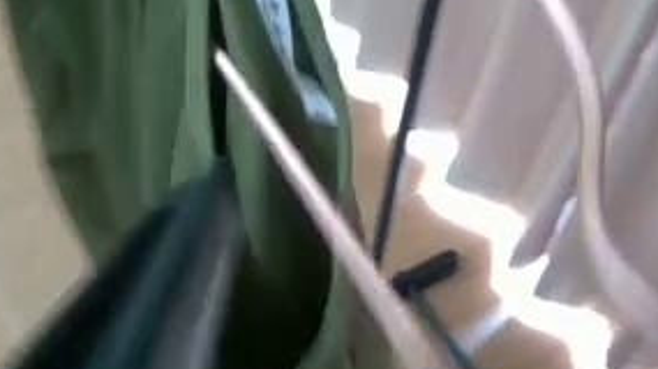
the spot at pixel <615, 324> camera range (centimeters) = 110
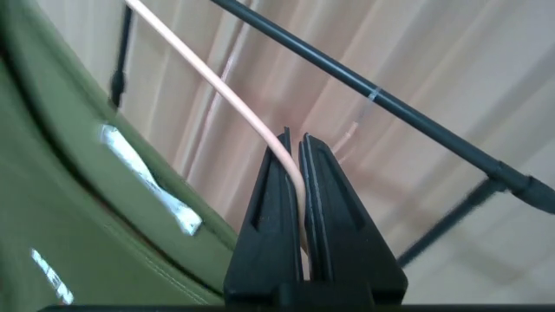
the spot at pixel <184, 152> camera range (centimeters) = 95
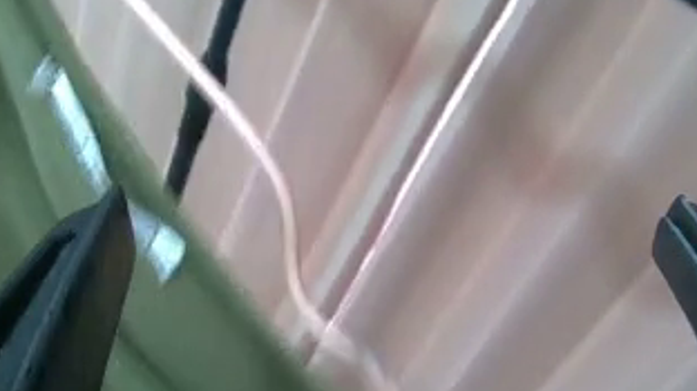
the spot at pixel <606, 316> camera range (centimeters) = 73
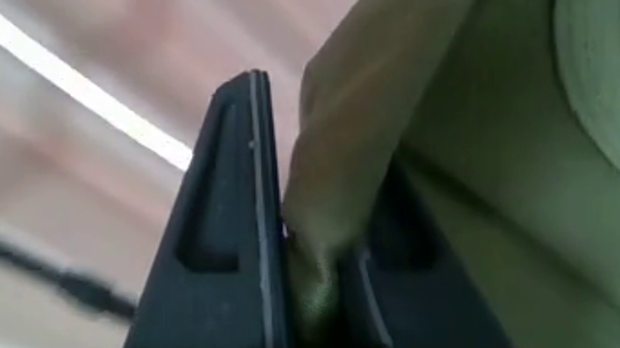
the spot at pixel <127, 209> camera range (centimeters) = 84
